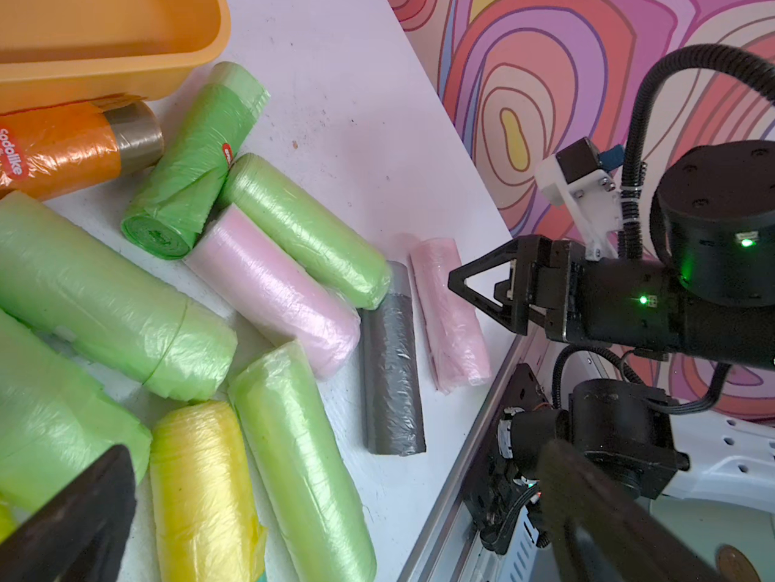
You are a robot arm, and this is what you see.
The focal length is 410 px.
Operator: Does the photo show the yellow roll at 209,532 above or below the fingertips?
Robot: In the photo, the yellow roll at 209,532 is below the fingertips.
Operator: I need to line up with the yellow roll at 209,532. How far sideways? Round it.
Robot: For the yellow roll at 209,532: 6 cm left.
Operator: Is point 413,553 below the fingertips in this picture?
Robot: Yes.
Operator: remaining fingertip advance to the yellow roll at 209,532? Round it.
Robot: About 6 cm along the axis.
